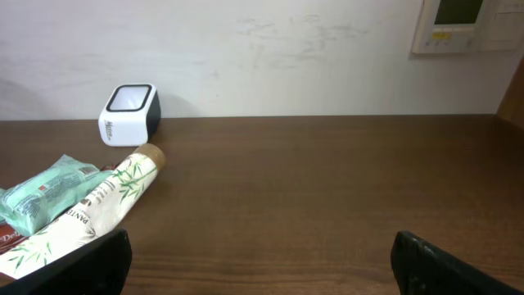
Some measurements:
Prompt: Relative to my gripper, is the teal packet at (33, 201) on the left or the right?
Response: Left.

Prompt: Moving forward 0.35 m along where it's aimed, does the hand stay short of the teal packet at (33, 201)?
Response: No.

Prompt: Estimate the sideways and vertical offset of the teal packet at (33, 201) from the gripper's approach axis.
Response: 0.246 m to the left, then 0.102 m down.

